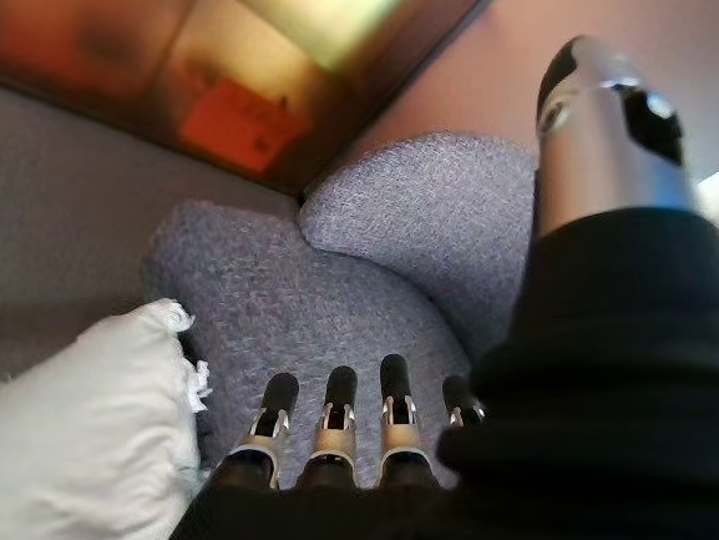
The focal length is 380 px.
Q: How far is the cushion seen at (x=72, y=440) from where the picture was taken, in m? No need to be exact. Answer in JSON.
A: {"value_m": 0.33}
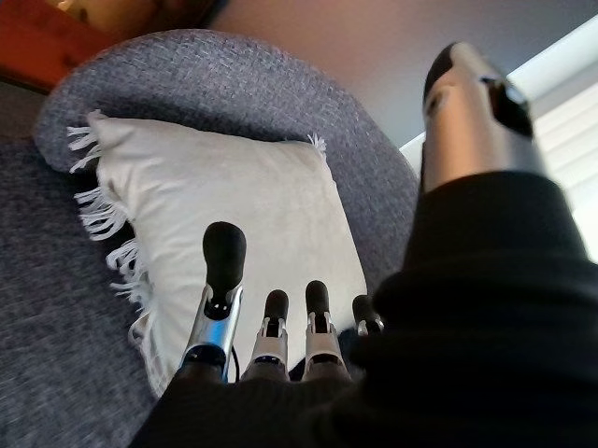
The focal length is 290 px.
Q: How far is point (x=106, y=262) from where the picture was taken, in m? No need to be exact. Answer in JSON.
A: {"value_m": 0.38}
